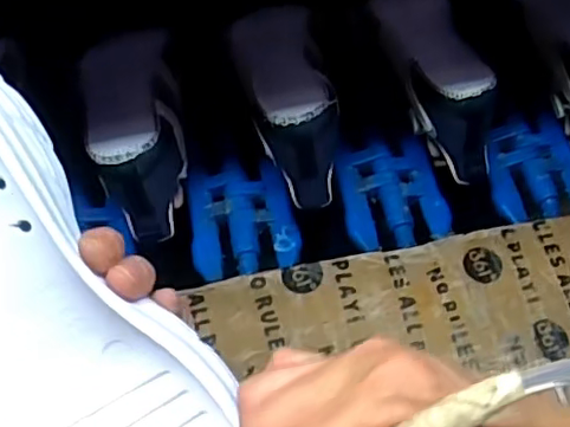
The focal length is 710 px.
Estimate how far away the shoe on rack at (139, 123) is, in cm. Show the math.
Opposite edges: (122, 35), (147, 243)
Actual size ≈ 18.3 cm
Size in pixels = sqrt((147 - 122)^2 + (243 - 35)^2) = 209 px
Distance from the camera = focal length * actual size / size in pixels = 710 * 18.3 / 209 = 62.2 cm
